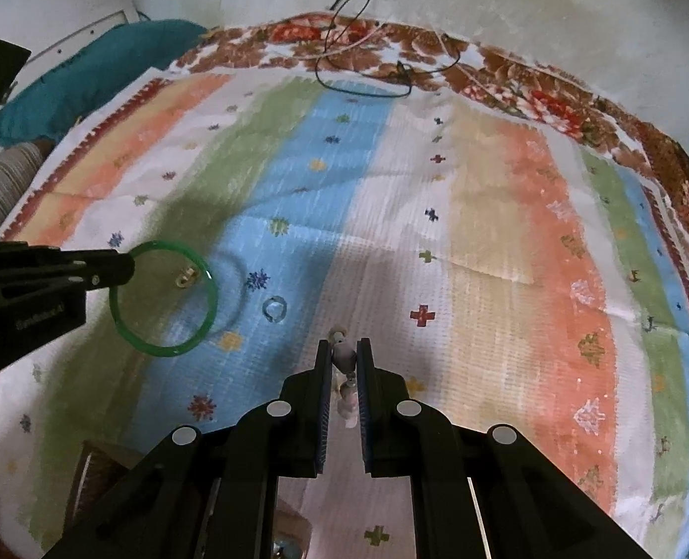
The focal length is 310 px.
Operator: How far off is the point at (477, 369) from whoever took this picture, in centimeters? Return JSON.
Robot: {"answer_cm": 21.7}
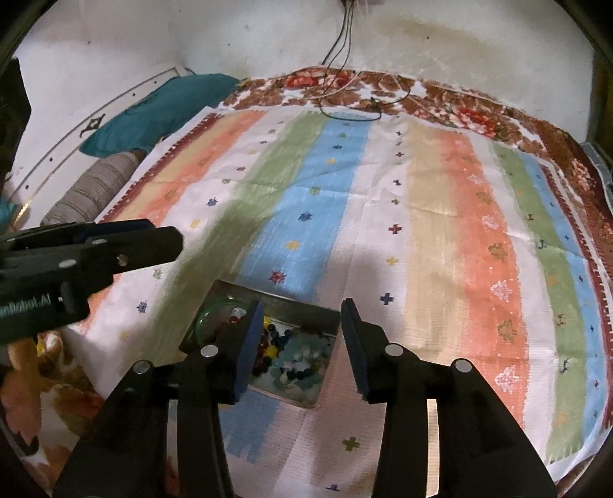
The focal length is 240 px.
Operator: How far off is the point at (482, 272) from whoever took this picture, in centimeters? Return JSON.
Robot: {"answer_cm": 27.7}
